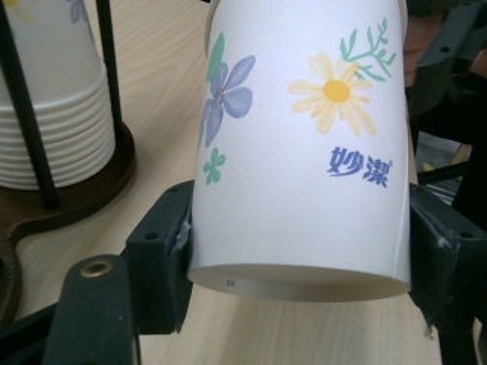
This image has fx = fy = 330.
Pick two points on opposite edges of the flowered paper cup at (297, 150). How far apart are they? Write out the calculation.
True size ~ 4.8 cm
Opposite edges: (198, 150), (408, 150)
Size in the image = 408 - 198 = 210 px
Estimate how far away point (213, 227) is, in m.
0.067
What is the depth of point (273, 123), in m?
0.064
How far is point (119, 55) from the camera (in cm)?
30.8
